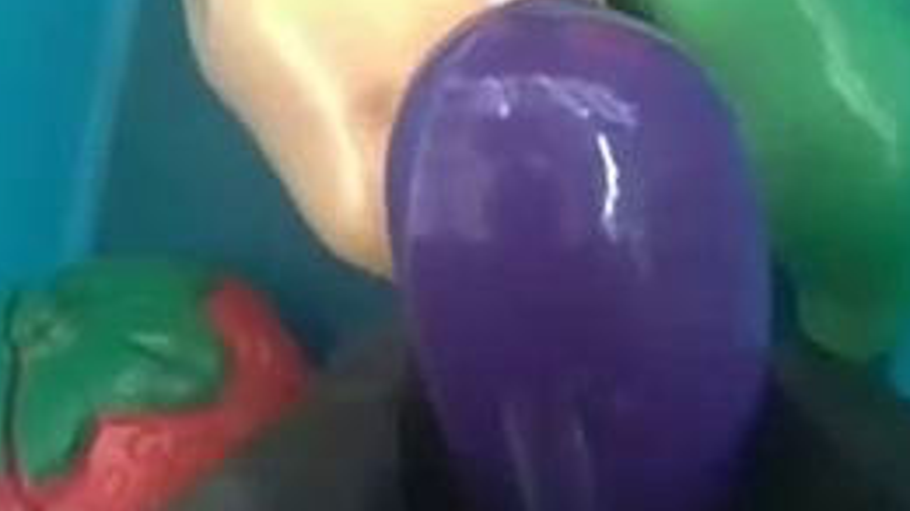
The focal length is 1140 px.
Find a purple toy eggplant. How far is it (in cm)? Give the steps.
Position in the image: (575, 225)
Edges: (434, 413), (765, 356)
Span in pixels = √((765 − 434)² + (413 − 356)²) = 336 px
Physical span ≈ 2.5 cm
Depth = focal length × physical span ÷ span in pixels = 1140 × 2.5 ÷ 336 = 8.5 cm
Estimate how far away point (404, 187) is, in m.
0.083
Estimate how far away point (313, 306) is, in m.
0.148
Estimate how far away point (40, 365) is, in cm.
11.6
